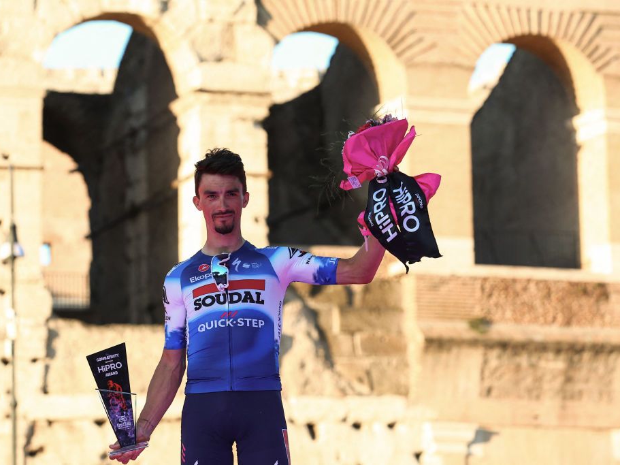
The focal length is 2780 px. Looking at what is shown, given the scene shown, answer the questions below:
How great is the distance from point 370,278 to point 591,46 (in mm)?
23434

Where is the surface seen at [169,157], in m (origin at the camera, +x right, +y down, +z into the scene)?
(-1.75, -0.93, 34.58)

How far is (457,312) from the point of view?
32391 millimetres

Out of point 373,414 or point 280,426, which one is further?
point 373,414

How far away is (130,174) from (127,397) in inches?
1022

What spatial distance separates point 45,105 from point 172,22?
838cm

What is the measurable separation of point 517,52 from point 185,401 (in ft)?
88.9

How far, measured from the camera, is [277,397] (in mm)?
11487

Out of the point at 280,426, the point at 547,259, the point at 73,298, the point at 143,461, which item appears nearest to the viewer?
the point at 280,426

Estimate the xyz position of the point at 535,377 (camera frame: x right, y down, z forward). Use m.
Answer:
(2.67, 1.72, 32.90)

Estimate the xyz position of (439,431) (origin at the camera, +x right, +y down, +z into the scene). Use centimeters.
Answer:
(148, 227, 3169)

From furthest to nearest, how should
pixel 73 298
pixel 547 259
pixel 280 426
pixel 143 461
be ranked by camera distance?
pixel 73 298, pixel 547 259, pixel 143 461, pixel 280 426

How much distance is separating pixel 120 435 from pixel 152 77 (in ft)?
82.0

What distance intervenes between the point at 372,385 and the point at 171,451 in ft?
9.35

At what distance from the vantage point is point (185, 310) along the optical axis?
11.7 m

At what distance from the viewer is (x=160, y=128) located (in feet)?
116

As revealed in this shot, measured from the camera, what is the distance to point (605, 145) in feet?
112

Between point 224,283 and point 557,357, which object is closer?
point 224,283

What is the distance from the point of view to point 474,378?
1275 inches

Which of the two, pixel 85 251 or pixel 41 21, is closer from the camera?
pixel 41 21

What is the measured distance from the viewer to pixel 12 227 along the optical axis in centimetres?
2851

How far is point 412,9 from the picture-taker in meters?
33.5

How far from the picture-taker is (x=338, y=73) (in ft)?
124
